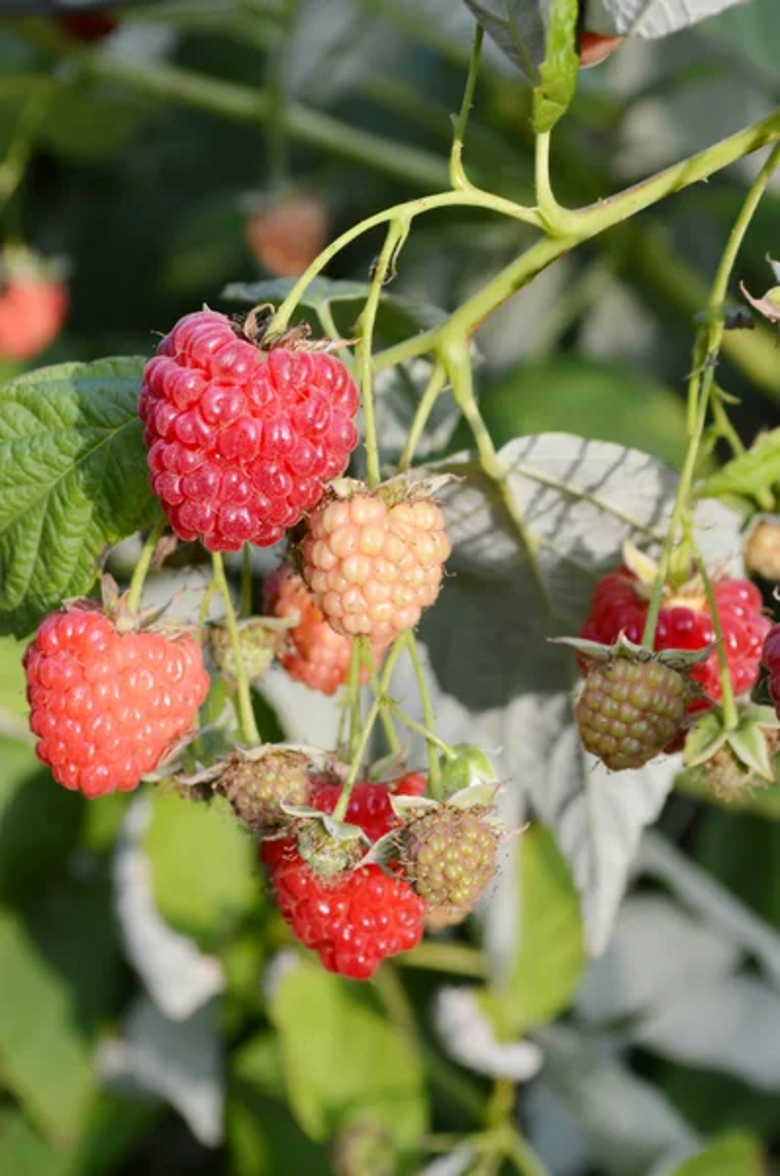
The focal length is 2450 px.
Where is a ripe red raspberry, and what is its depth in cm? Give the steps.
Position in the image: (242, 432)
Endpoints: (206, 310), (275, 541)
Apparent size = √((275 - 206)² + (541 - 310)²) = 241 px
Actual size ≈ 2.1 cm
Distance from the camera = focal length · actual size / apparent size = 2450 · 2.1 / 241 = 21.3 cm
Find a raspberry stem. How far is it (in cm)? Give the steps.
Position in the image: (369, 338)
Endpoints: (371, 489), (390, 222)
Apparent size = √((390 - 371)² + (489 - 222)²) = 268 px
Actual size ≈ 2.4 cm
Distance from the camera = focal length · actual size / apparent size = 2450 · 2.4 / 268 = 21.9 cm
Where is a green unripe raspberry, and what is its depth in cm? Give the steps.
Position in the image: (632, 710)
Endpoints: (586, 749), (677, 671)
Apparent size = √((677 - 586)² + (749 - 671)²) = 120 px
Actual size ≈ 1.1 cm
Distance from the camera = focal length · actual size / apparent size = 2450 · 1.1 / 120 = 22.5 cm
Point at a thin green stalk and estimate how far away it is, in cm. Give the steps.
Position in the image: (488, 457)
Endpoints: (445, 340), (551, 622)
Apparent size = √((551 - 445)² + (622 - 340)²) = 301 px
Actual size ≈ 2.9 cm
Distance from the camera = focal length · actual size / apparent size = 2450 · 2.9 / 301 = 23.6 cm
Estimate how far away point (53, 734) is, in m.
0.233
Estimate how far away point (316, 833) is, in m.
0.231
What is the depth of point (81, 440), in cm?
23.3
